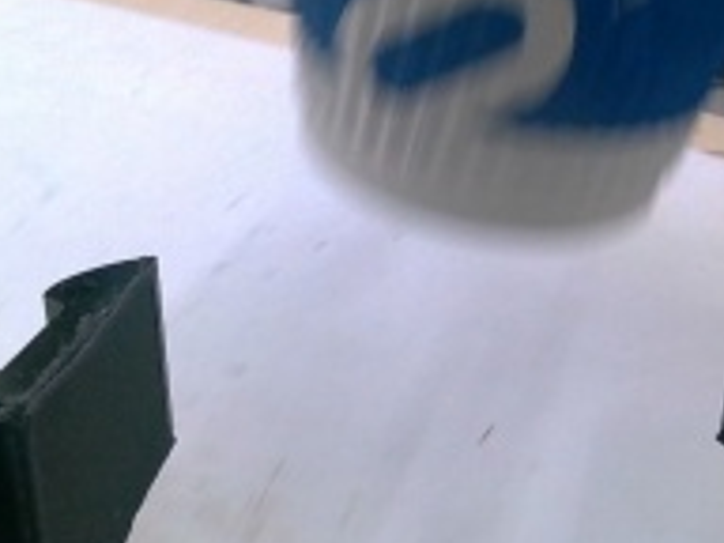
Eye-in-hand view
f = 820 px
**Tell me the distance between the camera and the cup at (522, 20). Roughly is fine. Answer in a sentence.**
From where the picture was taken, the cup at (522, 20) is about 4 in away.

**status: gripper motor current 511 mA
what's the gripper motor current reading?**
511 mA

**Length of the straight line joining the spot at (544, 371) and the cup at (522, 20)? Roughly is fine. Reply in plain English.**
Straight-line distance, the spot at (544, 371) to the cup at (522, 20): 8 in.

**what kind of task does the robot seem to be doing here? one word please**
grasping

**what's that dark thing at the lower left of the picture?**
a black gripper finger

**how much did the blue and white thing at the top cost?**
i can't tell its price from the photo.

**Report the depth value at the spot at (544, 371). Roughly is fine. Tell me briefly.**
The spot at (544, 371) sits 11 in from the camera.

